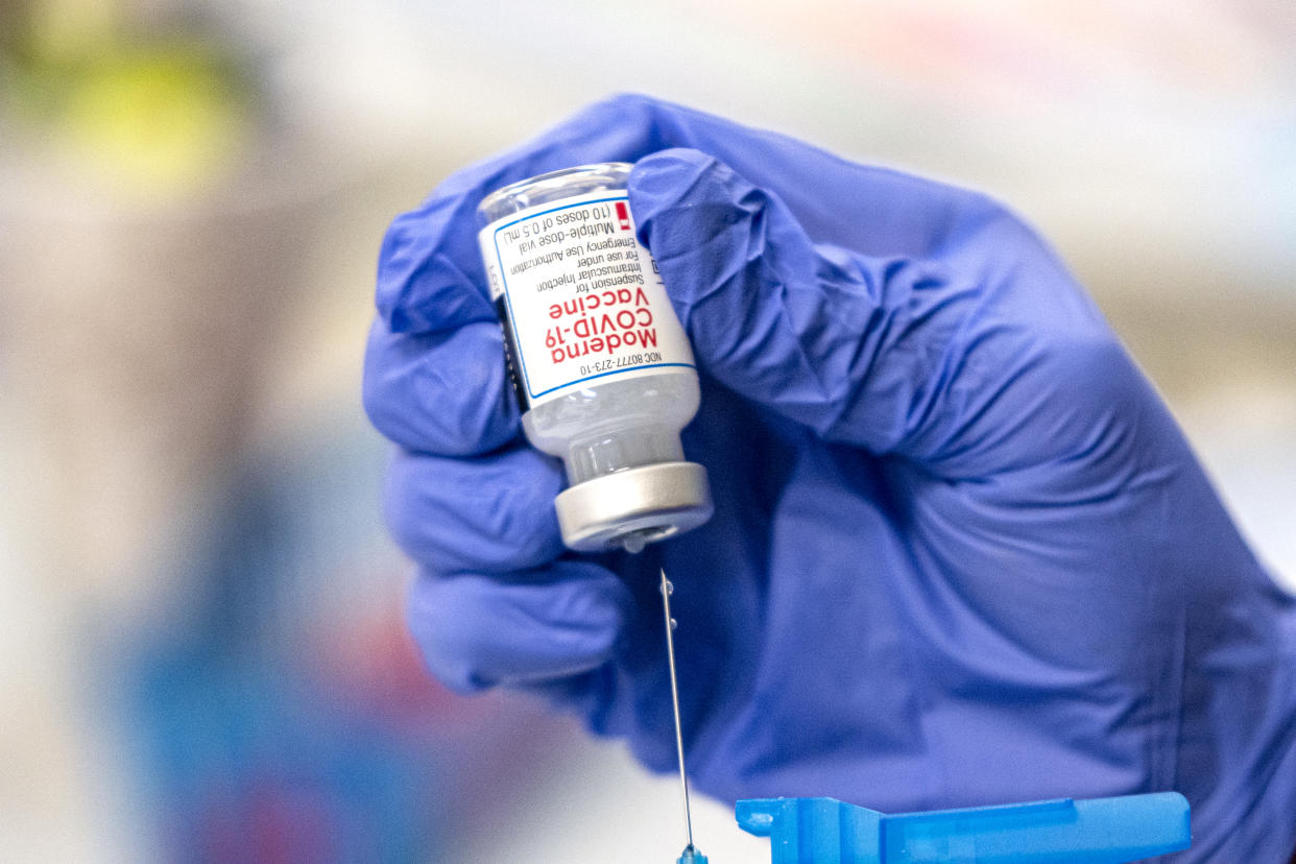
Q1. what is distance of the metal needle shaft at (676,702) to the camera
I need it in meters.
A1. roughly 0.189 m

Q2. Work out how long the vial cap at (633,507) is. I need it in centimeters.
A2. roughly 1.9 cm

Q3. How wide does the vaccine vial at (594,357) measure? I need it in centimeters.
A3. roughly 2.2 cm

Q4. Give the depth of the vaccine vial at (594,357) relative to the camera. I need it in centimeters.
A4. roughly 16.6 cm

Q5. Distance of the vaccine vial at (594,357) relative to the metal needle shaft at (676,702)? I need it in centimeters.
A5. roughly 5.2 cm

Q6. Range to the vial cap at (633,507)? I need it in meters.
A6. roughly 0.168 m

